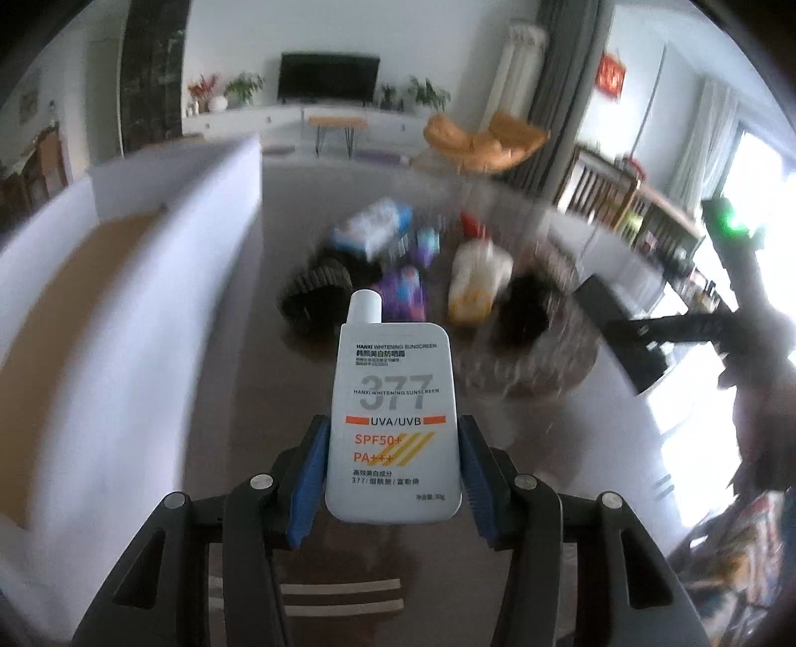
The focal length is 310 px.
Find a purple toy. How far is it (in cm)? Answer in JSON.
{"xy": [403, 294], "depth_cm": 26.0}
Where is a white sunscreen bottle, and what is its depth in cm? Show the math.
Location: (393, 398)
Endpoints: (331, 405), (457, 414)
Apparent size = √((457 − 331)² + (414 − 405)²) = 126 px
Physical size ≈ 4.7 cm
Depth = focal length × physical size ÷ apparent size = 310 × 4.7 ÷ 126 = 11.6 cm
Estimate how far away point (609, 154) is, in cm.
182.3
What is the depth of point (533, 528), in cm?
5.7
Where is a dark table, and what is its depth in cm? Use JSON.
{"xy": [622, 448], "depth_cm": 21.9}
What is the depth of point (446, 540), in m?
0.156
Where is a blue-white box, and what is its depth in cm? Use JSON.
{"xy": [373, 229], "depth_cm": 32.2}
